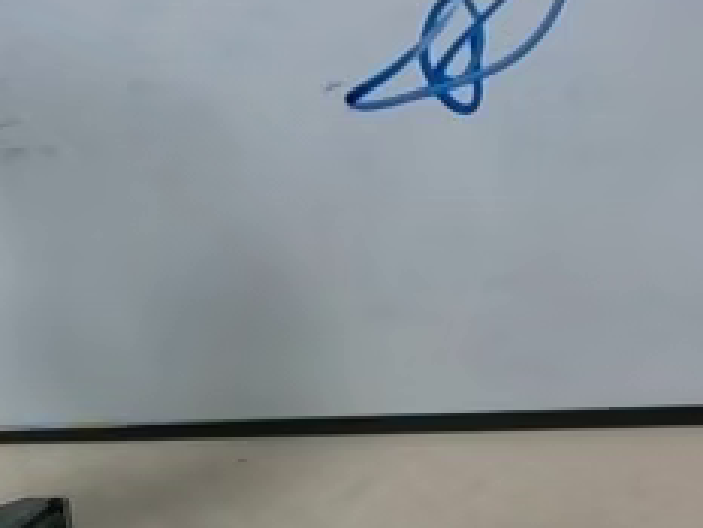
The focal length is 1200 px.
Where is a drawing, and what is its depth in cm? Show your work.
Location: (445, 79)
Edges: (434, 7), (501, 72)
Size in pixels = sqrt((501 - 434)**2 + (72 - 7)**2) = 93 px
True size ~ 2.1 cm
Distance = focal length * true size / size in pixels = 1200 * 2.1 / 93 = 27.1 cm
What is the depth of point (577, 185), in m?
0.271
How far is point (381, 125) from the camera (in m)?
0.275
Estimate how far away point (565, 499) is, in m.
0.275
